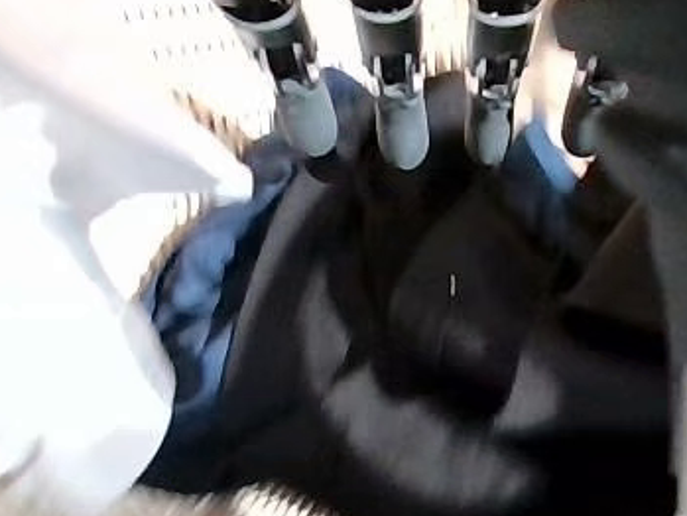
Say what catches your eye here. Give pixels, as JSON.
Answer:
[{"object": "little blue cloth", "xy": [193, 298]}]

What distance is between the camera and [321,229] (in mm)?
223

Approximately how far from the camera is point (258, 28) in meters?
0.12

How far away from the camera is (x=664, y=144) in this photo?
5.8 centimetres

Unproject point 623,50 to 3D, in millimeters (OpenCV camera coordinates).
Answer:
(26, -19, 58)

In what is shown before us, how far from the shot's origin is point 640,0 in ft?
0.18

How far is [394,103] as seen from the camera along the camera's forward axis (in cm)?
16.5

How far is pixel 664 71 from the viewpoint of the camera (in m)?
0.06

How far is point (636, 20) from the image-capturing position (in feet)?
0.18

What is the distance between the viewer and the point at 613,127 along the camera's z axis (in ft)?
0.21
